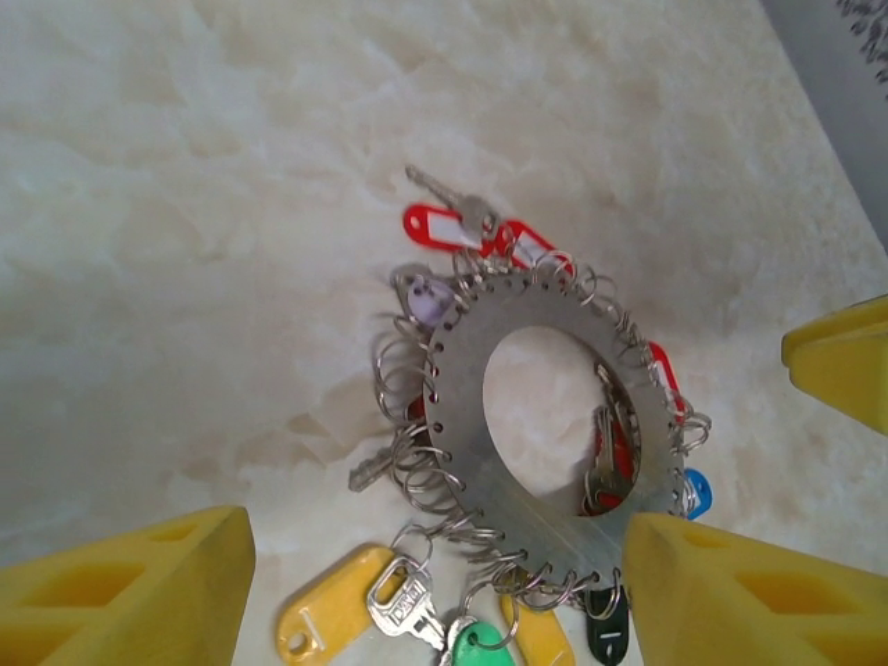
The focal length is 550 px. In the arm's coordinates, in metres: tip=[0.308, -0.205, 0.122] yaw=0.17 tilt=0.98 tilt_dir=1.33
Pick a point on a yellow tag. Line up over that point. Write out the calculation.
Yellow tag: pixel (325, 618)
Where the gripper would land: (270, 552)
Offset right in the picture ≈ 0.019 m
Offset up in the picture ≈ -0.019 m
Picture right, in the arm's axes = (cos(yaw), sin(yaw)) = (cos(0.17), sin(0.17)) = (0.986, 0.169)
Picture up, in the arm's axes = (-sin(yaw), cos(yaw)) = (-0.169, 0.986)
Move = offset right * picture right + offset up * picture up = 0.019 * (0.986, 0.169) + (-0.019) * (-0.169, 0.986) = (0.022, -0.016) m
Target = tip + move = (0.308, -0.205) + (0.022, -0.016) = (0.330, -0.221) m
Distance to move = sqrt(0.022^2 + (-0.016)^2) = 0.027 m
Lined up already (within 0.02 m)? 0.027 >= 0.02, so no
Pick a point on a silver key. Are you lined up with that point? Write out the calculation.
Silver key: pixel (408, 613)
Where the gripper would land: (270, 552)
Offset right in the picture ≈ 0.051 m
Offset up in the picture ≈ -0.019 m
Picture right, in the arm's axes = (cos(yaw), sin(yaw)) = (cos(0.17), sin(0.17)) = (0.986, 0.169)
Picture up, in the arm's axes = (-sin(yaw), cos(yaw)) = (-0.169, 0.986)
Move = offset right * picture right + offset up * picture up = 0.051 * (0.986, 0.169) + (-0.019) * (-0.169, 0.986) = (0.053, -0.010) m
Target = tip + move = (0.308, -0.205) + (0.053, -0.010) = (0.361, -0.215) m
Distance to move = sqrt(0.053^2 + (-0.010)^2) = 0.054 m
Lined up (within 0.02 m)? 0.054 >= 0.02, so no
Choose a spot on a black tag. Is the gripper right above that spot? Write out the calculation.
Black tag: pixel (605, 634)
Where the gripper would land: (270, 552)
Offset right in the picture ≈ 0.142 m
Offset up in the picture ≈ -0.029 m
Picture right, in the arm's axes = (cos(yaw), sin(yaw)) = (cos(0.17), sin(0.17)) = (0.986, 0.169)
Picture up, in the arm's axes = (-sin(yaw), cos(yaw)) = (-0.169, 0.986)
Move = offset right * picture right + offset up * picture up = 0.142 * (0.986, 0.169) + (-0.029) * (-0.169, 0.986) = (0.145, -0.005) m
Target = tip + move = (0.308, -0.205) + (0.145, -0.005) = (0.453, -0.210) m
Distance to move = sqrt(0.145^2 + (-0.005)^2) = 0.145 m
Lined up (within 0.02 m)? 0.145 >= 0.02, so no
